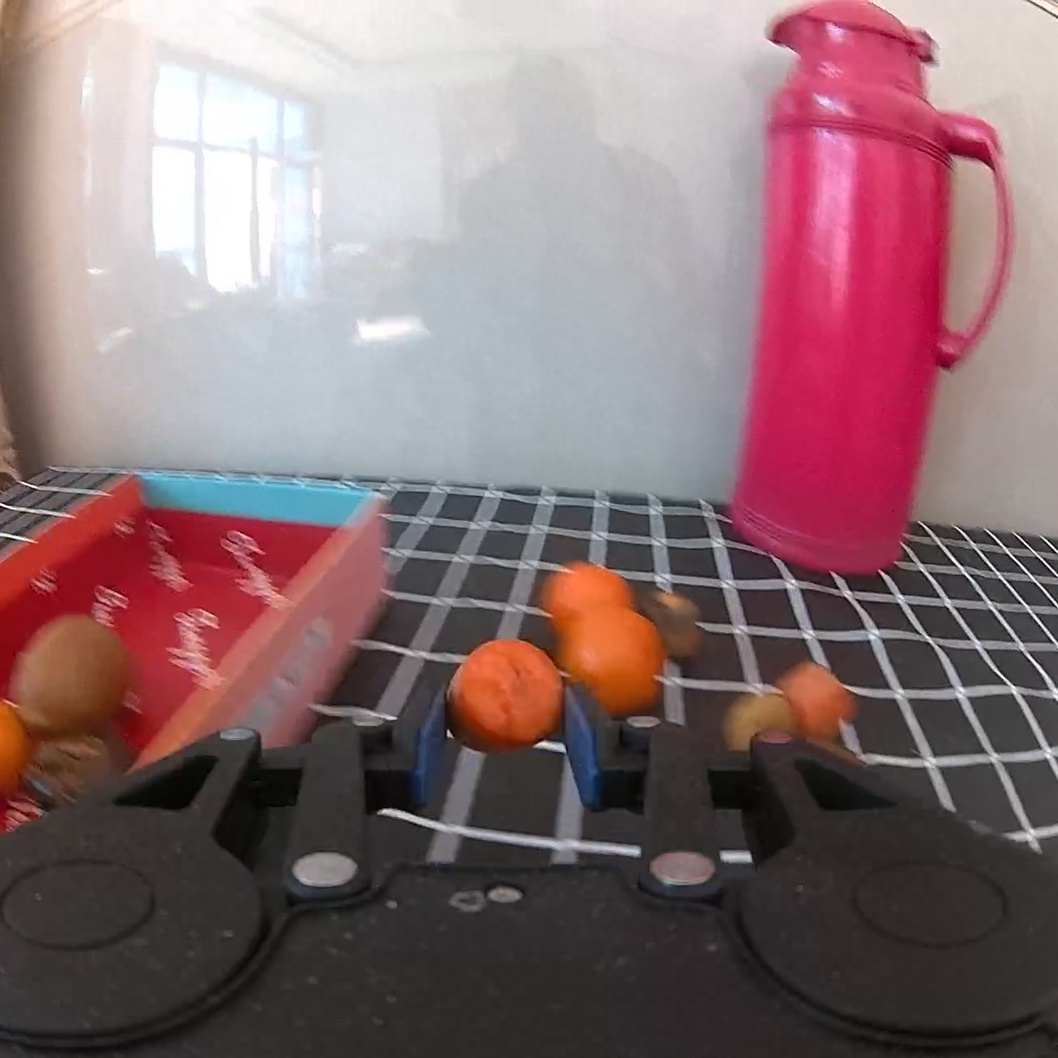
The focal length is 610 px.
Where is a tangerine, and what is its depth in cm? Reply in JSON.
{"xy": [612, 648], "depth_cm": 22.8}
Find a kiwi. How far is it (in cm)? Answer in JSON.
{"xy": [70, 681], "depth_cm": 18.1}
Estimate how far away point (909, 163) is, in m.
0.236
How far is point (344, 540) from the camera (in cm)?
25.4
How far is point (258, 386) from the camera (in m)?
0.501
